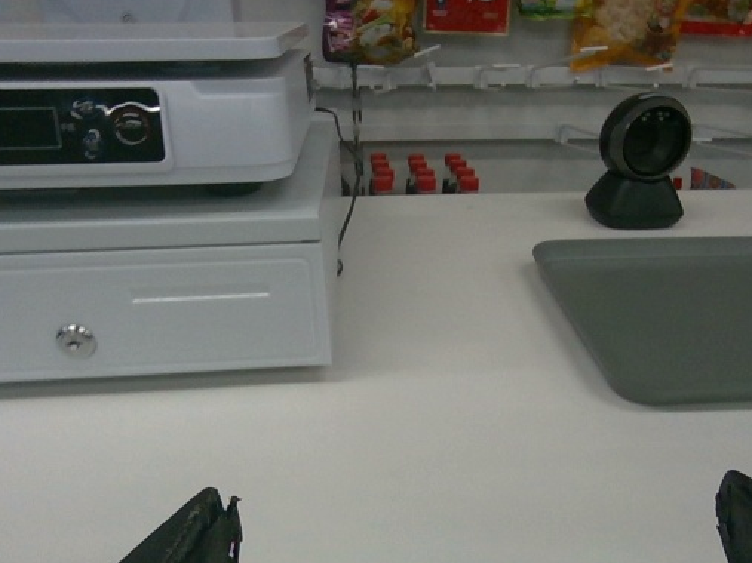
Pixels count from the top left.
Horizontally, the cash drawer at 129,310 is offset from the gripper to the left.
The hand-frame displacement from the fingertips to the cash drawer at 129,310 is 6.8 inches left, 3.1 inches down and 9.6 inches forward.
